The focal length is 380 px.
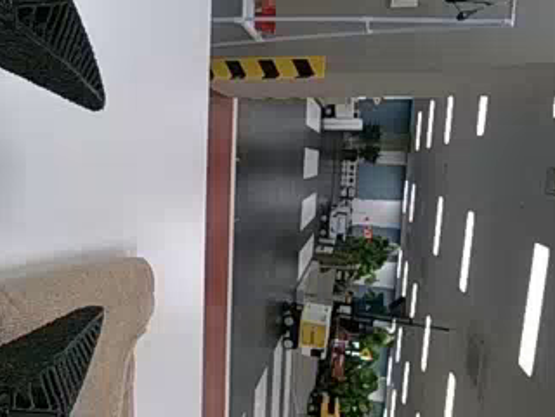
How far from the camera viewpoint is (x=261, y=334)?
15.056 ft

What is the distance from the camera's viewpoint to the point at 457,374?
6.16 metres

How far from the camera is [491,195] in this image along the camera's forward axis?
5243mm

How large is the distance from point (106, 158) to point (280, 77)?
1840mm

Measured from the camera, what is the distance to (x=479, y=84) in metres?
2.15

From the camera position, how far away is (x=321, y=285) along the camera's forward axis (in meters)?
9.15

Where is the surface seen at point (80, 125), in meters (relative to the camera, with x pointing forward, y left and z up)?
(0.313, 0.170, 0.071)

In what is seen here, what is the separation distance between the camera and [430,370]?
7916 mm

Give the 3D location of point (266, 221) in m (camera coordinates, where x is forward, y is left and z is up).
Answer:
(4.483, 0.139, -0.155)

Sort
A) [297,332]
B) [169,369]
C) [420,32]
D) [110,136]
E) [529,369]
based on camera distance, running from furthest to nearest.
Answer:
[297,332] > [529,369] > [420,32] > [169,369] > [110,136]

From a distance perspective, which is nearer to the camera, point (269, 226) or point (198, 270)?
point (198, 270)

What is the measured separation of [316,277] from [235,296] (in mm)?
5379

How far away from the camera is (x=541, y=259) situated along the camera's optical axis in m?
3.60

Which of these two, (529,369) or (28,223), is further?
(529,369)

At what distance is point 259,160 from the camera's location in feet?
13.14

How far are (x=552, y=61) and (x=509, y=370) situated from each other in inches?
145.72

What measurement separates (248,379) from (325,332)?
175.6cm

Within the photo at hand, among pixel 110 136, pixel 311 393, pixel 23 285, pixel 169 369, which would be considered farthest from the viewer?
pixel 311 393

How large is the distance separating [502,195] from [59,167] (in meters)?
5.45

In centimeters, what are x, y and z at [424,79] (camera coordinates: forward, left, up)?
(204.9, -78.2, 69.3)

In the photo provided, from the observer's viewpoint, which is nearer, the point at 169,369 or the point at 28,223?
the point at 28,223

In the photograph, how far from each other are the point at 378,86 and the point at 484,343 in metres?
4.29

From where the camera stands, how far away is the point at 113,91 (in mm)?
349
